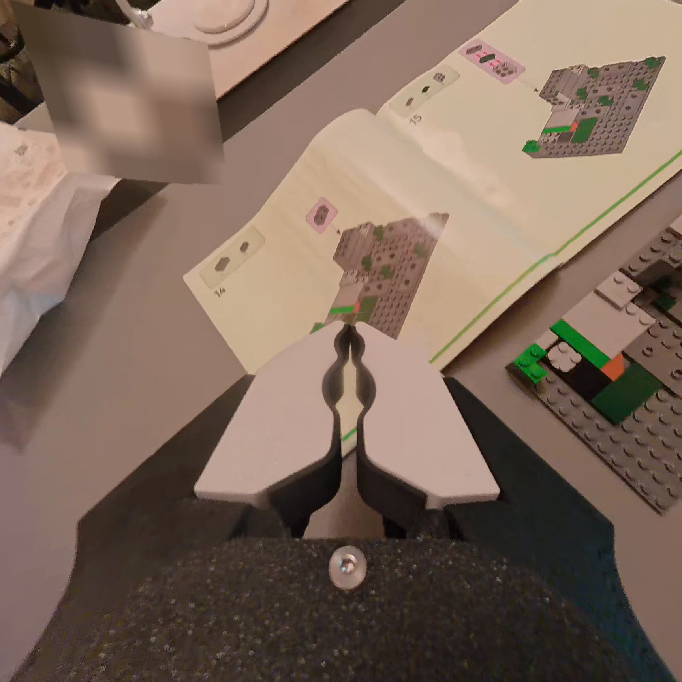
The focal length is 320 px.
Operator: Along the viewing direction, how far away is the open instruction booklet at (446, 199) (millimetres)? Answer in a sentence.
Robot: Seen from the camera, the open instruction booklet at (446, 199) lies at a depth of 191 millimeters.
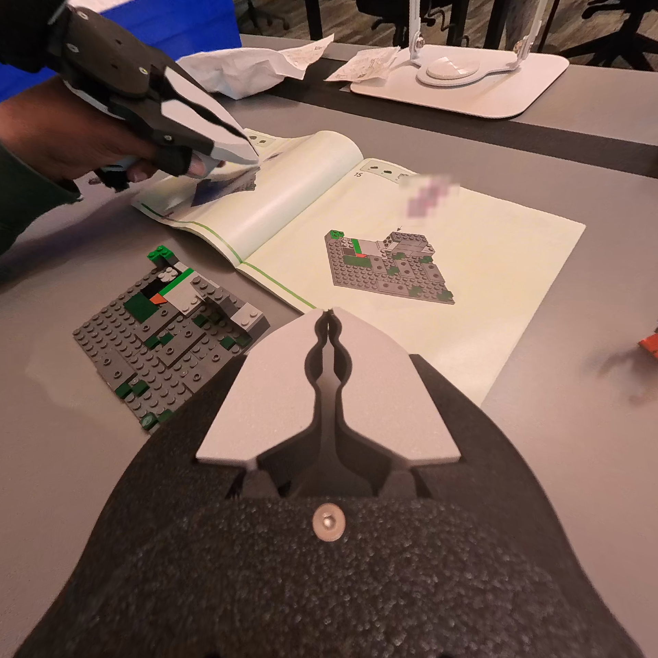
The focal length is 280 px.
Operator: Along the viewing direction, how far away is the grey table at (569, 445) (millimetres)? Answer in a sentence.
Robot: Seen from the camera, the grey table at (569, 445) lies at a depth of 133 millimeters.
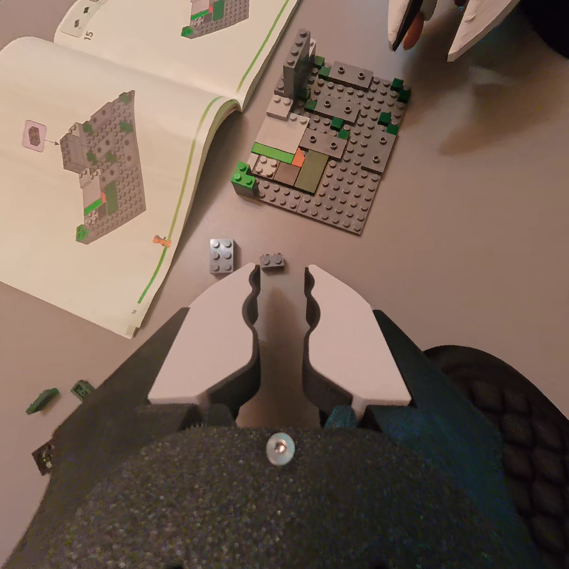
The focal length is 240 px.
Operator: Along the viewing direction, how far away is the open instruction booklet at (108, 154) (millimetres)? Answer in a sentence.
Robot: Seen from the camera, the open instruction booklet at (108, 154) lies at a depth of 170 millimeters.
